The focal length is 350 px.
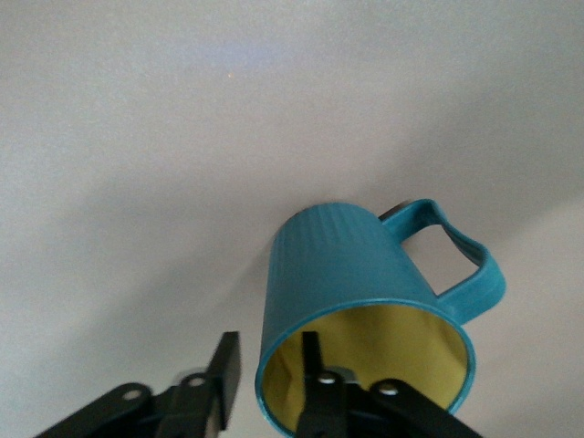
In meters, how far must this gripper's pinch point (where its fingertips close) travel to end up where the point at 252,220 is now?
0.077

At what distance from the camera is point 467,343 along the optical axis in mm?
137

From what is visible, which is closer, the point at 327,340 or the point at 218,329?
the point at 327,340

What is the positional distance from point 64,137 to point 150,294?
4.19 inches

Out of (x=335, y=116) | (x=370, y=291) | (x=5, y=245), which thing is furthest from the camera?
(x=5, y=245)

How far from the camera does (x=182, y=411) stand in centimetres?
9.7

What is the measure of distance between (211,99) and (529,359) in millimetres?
290

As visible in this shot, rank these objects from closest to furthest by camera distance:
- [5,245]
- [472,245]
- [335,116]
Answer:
[472,245] < [335,116] < [5,245]

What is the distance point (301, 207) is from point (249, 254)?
45 mm

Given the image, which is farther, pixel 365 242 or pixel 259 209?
pixel 259 209

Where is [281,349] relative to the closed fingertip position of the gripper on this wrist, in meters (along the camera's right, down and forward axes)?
(0.005, 0.004, 0.009)

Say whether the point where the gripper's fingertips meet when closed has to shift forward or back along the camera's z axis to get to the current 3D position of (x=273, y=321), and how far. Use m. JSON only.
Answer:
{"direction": "back", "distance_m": 0.023}

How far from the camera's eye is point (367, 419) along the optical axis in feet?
0.343

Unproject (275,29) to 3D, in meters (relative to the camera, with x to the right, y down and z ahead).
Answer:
(-0.009, -0.092, 0.170)

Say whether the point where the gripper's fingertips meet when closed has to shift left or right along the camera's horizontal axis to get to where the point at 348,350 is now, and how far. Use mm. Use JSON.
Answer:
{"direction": "right", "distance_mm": 40}

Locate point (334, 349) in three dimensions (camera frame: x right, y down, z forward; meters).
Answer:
(0.022, 0.070, 0.192)

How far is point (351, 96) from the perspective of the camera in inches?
7.24

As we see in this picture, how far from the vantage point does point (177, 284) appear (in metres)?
0.228

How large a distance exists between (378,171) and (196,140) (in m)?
0.102

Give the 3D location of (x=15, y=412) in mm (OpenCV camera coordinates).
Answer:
(-213, 148, 269)

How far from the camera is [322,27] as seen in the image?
0.170 metres

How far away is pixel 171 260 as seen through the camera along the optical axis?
22.0 cm

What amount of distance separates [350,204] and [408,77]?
0.074 meters

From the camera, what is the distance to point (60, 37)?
0.166 meters

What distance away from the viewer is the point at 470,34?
173 millimetres

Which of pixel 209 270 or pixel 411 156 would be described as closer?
pixel 411 156

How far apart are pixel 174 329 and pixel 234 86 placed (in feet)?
0.547
